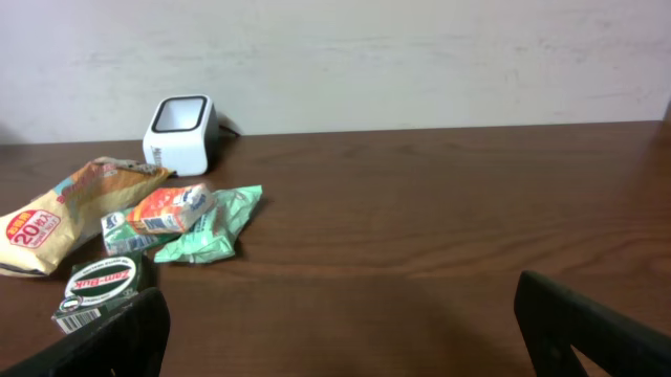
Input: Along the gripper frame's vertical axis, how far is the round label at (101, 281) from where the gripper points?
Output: 130mm down
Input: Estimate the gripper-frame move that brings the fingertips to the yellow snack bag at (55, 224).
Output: 268mm to the left, 96mm down and 206mm forward
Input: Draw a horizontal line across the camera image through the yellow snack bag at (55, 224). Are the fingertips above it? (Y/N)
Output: N
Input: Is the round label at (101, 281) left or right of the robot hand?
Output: left
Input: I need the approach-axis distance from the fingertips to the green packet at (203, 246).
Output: 199mm
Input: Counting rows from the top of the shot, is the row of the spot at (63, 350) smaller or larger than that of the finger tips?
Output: larger
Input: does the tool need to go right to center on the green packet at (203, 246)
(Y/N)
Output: N
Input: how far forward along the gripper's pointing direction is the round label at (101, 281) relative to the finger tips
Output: 165mm
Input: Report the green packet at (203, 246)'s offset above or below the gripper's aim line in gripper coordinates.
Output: 115mm down
